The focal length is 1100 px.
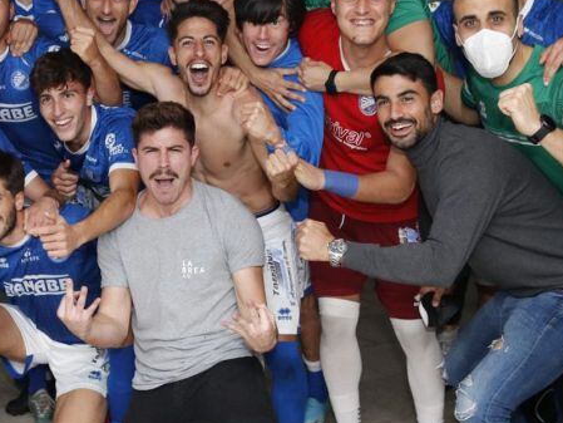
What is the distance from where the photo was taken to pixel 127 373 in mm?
3680

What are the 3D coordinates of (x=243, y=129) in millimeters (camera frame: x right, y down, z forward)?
(-123, -264, 3567)

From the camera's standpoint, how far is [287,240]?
3761 millimetres

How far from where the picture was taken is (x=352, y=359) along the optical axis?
3.81 meters

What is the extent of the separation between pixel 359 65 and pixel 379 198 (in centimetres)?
46

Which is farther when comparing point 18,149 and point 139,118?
point 18,149

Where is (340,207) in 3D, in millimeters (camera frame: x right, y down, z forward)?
(195, -13, 3746)

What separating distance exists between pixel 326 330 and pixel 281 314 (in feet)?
0.76

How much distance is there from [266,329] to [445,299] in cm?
240

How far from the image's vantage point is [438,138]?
3041 millimetres

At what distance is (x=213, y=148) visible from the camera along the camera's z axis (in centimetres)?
368

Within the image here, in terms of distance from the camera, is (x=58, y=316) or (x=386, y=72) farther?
(x=58, y=316)

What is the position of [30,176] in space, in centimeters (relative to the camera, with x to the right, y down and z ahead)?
(-89, -13, 385)

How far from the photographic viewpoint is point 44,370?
4102 millimetres

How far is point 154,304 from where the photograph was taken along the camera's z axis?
10.9 feet

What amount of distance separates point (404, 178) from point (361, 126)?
24 cm

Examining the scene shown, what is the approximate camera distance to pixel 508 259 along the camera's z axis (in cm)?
306

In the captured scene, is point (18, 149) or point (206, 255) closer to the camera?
point (206, 255)

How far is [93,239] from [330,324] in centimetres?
86

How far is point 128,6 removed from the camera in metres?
3.99

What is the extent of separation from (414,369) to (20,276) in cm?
137
